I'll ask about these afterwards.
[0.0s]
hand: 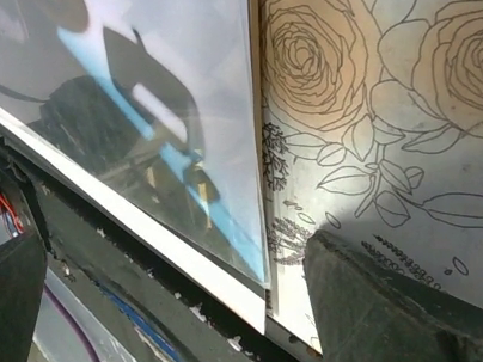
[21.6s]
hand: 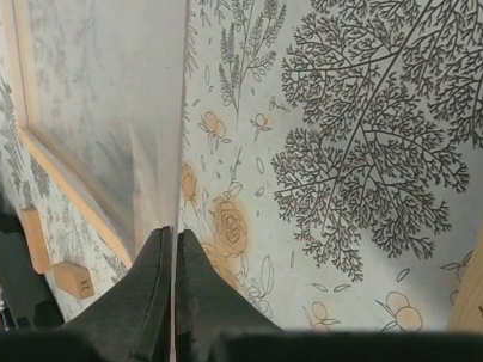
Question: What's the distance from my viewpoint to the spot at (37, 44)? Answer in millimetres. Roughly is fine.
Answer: About 419 millimetres.

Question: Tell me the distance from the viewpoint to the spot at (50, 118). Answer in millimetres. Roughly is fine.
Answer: About 440 millimetres.

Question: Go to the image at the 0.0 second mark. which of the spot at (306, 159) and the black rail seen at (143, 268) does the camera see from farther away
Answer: The black rail seen at (143, 268).

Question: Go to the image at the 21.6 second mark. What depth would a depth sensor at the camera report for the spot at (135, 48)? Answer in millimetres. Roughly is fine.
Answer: About 285 millimetres.

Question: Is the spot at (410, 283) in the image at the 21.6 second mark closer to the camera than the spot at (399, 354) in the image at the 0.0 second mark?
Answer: No.

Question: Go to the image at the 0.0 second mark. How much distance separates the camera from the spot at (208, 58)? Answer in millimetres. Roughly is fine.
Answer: About 144 millimetres.

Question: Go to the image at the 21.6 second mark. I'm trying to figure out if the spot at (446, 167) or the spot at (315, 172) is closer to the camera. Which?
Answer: The spot at (446, 167).

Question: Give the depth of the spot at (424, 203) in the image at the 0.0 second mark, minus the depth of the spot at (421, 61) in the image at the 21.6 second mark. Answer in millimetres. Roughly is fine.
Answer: -33 millimetres.

